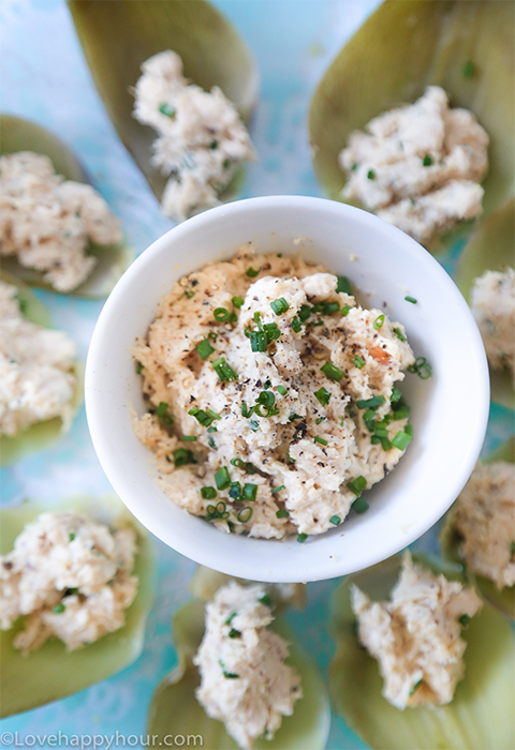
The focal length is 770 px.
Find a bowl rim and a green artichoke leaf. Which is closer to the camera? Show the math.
Bowl rim: pixel (207, 552), depth ≈ 17.2 cm
Green artichoke leaf: pixel (186, 681), depth ≈ 22.4 cm
Compare the depths: 17.2 < 22.4
Answer: bowl rim
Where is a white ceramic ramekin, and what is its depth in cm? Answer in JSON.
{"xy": [379, 286], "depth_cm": 18.9}
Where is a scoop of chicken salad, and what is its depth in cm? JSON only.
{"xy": [270, 395], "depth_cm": 16.5}
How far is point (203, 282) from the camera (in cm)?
18.6
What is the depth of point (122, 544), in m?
0.225
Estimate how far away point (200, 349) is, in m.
0.179
